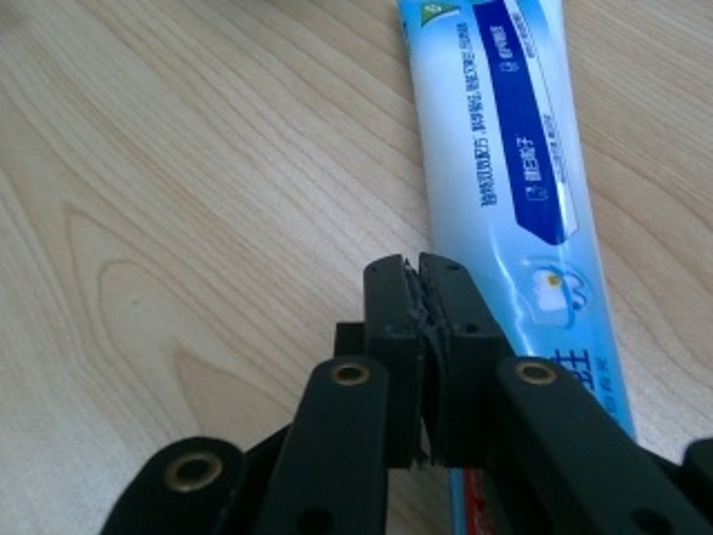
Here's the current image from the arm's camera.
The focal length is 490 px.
Operator: Camera distance of the toothpaste tube at (509, 143)? Answer in a sentence.
Robot: The photo places the toothpaste tube at (509, 143) at a depth of 4.8 in.
Operator: The toothpaste tube at (509, 143) and pixel (56, 293): distance? Answer in a sentence.
Robot: The toothpaste tube at (509, 143) and pixel (56, 293) are 5.7 in apart.
Operator: Report the point-to-point distance between pixel (315, 395) and pixel (279, 199). Answer in a sentence.
Robot: distance from pixel (315, 395) to pixel (279, 199) is roughly 4.1 in
Operator: Estimate the extra distance from the camera to pixel (56, 293) compared with pixel (553, 232). Answer in a sentence.
Robot: Seen from the camera, pixel (56, 293) lies further off than pixel (553, 232) by about 2.0 in.
